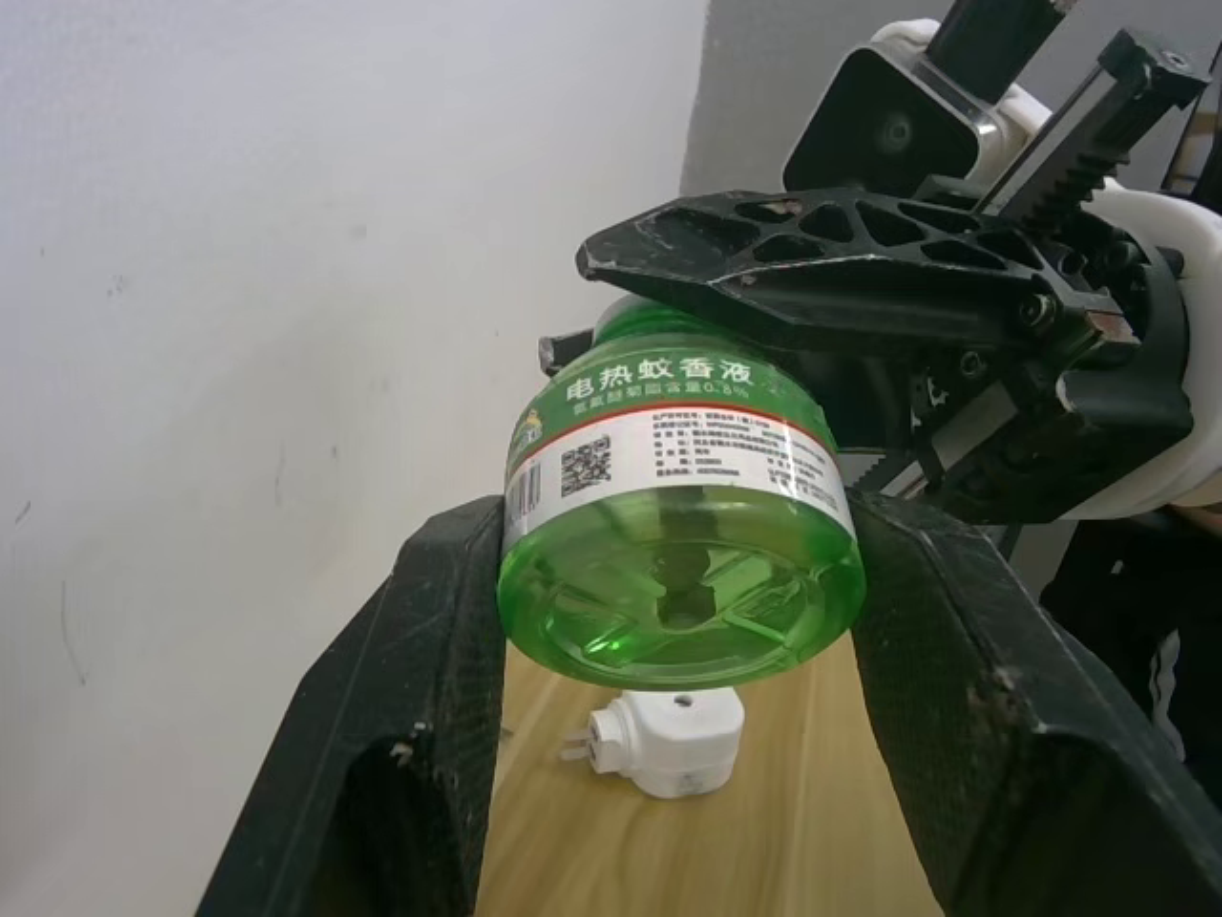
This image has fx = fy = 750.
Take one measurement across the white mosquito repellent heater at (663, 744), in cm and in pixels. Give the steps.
Physical size ≈ 9.1 cm
Edge pixels: (563, 749), (737, 742)
Apparent size = √((737 - 563)² + (749 - 742)²) = 174 px
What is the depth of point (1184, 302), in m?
0.123
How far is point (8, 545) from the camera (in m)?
0.166
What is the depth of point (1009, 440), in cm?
11.6
